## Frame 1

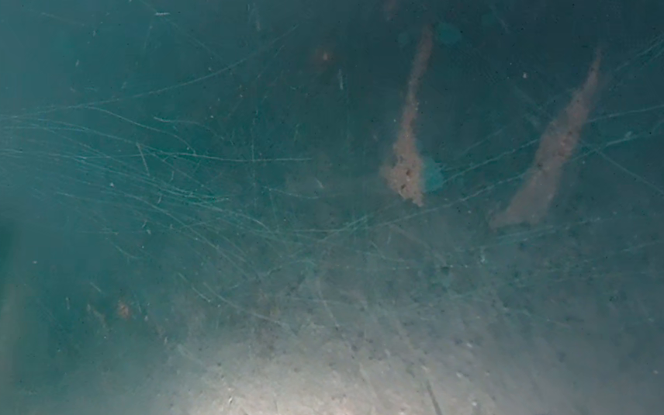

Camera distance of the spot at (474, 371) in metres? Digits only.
0.19
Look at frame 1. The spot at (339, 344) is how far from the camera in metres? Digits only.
0.20
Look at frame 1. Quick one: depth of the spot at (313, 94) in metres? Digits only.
0.19
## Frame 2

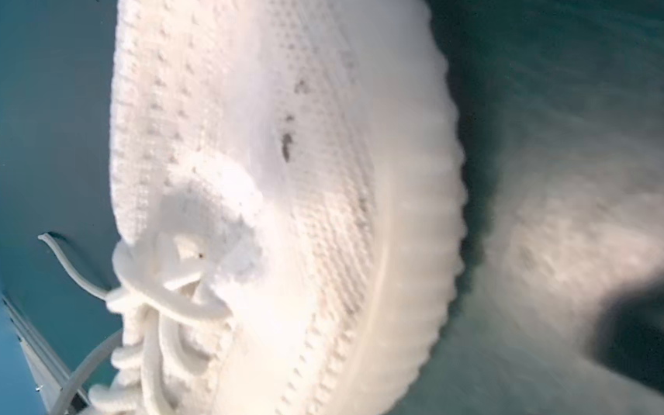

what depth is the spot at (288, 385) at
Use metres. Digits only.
0.12
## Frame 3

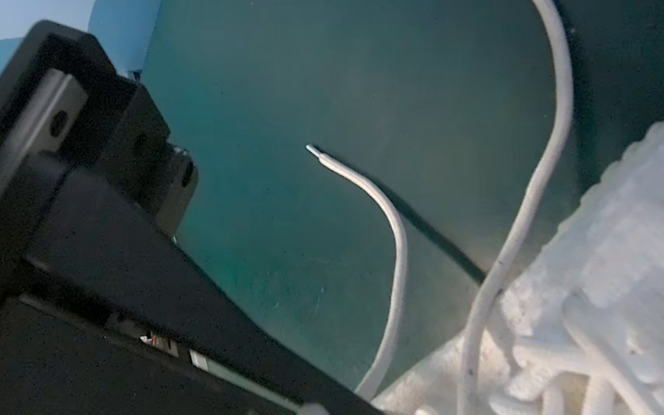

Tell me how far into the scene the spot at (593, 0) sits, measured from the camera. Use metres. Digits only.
0.17
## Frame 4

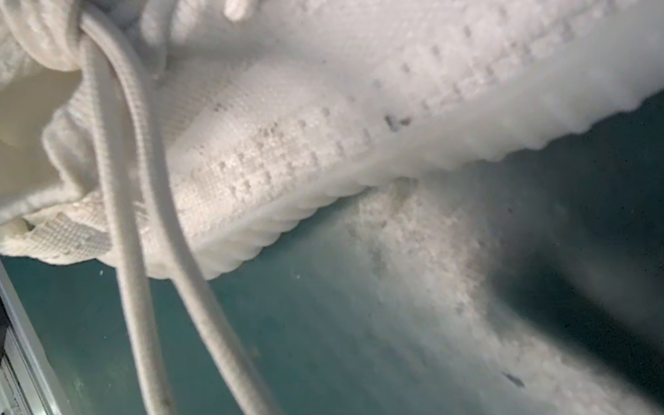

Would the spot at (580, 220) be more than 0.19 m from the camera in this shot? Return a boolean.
False
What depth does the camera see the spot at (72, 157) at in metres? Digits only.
0.09
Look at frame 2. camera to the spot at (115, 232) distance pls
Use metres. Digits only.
0.27
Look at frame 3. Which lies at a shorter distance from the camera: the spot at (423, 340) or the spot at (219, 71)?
spot at (423, 340)
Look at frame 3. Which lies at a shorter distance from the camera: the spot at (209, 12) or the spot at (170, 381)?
spot at (170, 381)
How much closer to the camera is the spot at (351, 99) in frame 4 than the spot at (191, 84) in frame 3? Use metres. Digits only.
0.38
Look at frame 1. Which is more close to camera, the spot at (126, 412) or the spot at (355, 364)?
spot at (355, 364)
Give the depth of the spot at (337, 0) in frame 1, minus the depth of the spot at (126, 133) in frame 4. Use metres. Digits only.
0.10
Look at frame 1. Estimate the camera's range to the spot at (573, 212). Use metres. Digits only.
0.18
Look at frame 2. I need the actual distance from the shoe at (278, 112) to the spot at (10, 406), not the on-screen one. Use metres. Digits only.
0.84
